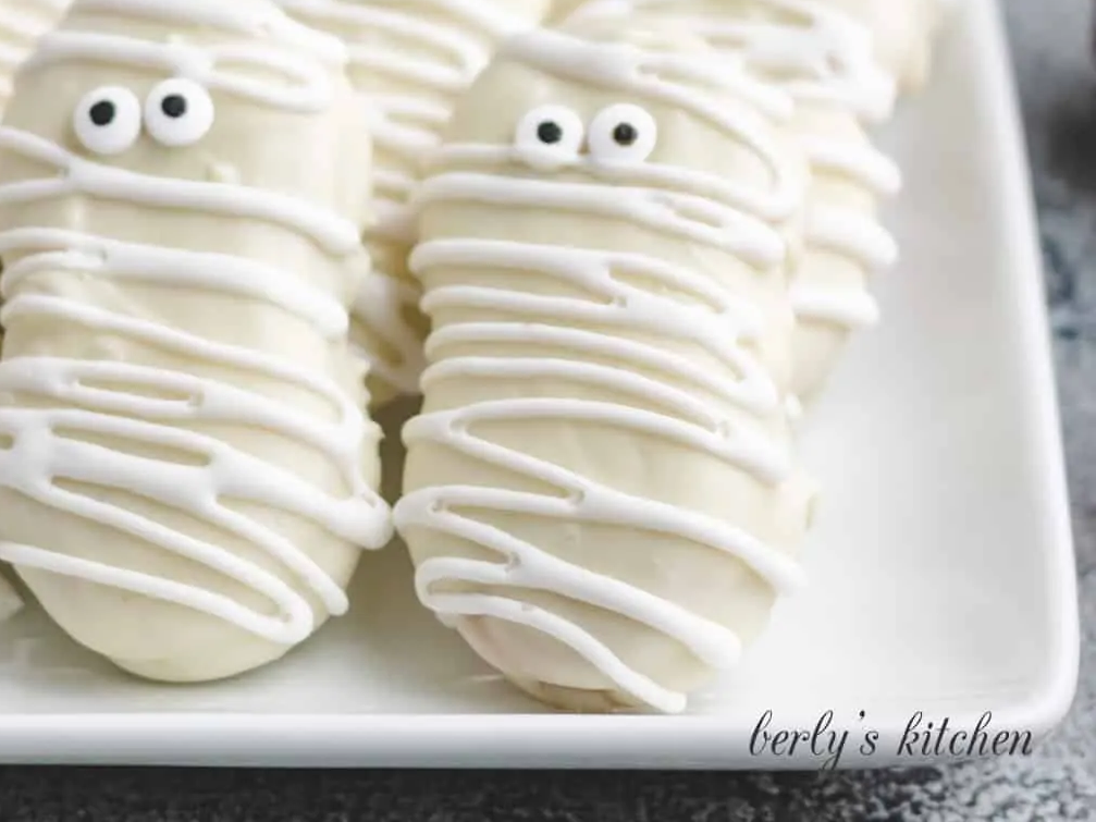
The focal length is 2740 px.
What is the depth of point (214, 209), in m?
0.268
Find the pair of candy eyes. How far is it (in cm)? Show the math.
Pixel: (132, 117)
Edge pixels: (71, 124), (214, 108)
Span in pixels = √((214 - 71)² + (124 - 108)²) = 144 px
Physical span ≈ 1.4 cm
Distance from the camera = focal length × physical span / span in pixels = 2740 × 1.4 / 144 = 26.6 cm
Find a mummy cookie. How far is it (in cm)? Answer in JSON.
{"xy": [177, 331], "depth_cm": 26.5}
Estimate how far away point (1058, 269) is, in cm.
33.3
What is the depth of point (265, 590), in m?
0.262
